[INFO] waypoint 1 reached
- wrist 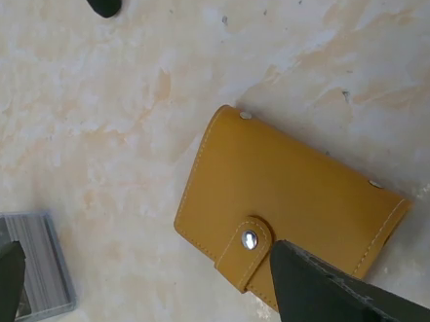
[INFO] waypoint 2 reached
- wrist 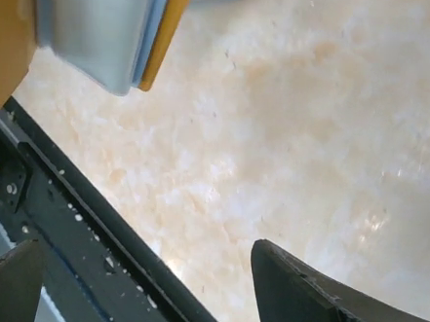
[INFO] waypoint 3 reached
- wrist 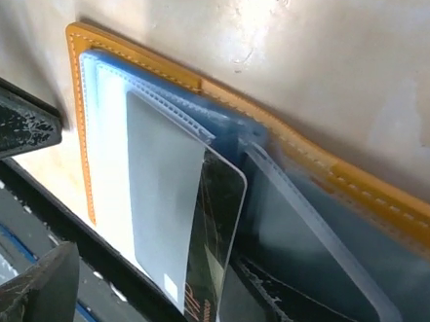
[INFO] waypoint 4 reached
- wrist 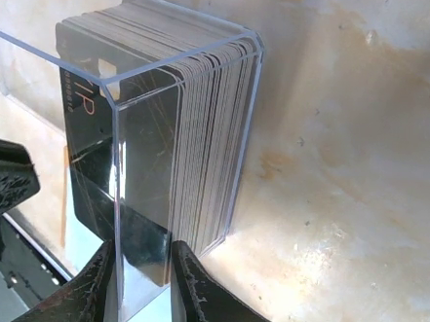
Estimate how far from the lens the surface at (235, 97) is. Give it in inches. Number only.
5.3
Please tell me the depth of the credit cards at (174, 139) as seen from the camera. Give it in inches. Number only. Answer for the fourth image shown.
4.7
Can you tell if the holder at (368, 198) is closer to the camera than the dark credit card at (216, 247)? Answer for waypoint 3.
yes
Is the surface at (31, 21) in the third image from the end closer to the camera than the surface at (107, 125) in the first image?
yes
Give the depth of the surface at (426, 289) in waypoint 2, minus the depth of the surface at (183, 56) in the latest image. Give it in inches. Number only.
5.2
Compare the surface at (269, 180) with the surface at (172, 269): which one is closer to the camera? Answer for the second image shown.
surface at (269, 180)
